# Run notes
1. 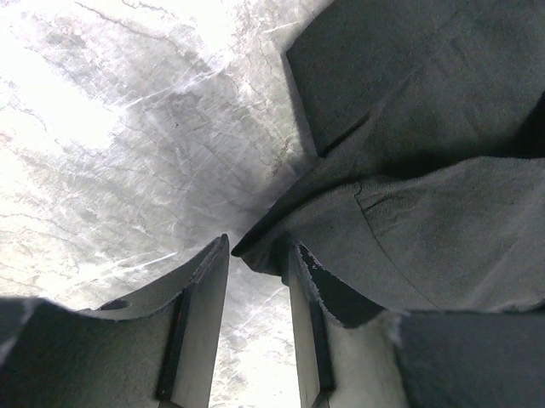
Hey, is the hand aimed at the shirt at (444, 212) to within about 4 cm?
nope

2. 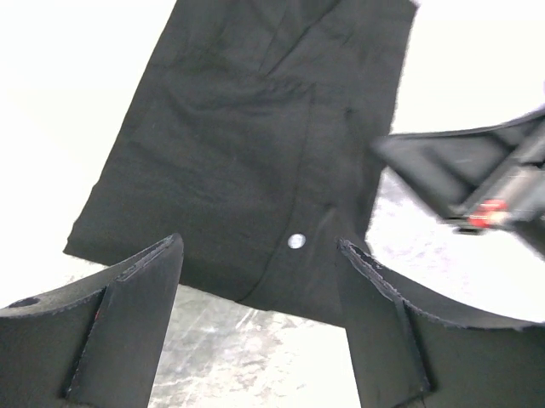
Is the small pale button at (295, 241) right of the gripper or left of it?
right

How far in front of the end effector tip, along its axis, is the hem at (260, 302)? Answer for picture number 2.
3.2 cm

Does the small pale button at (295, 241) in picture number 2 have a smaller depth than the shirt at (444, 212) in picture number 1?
nope

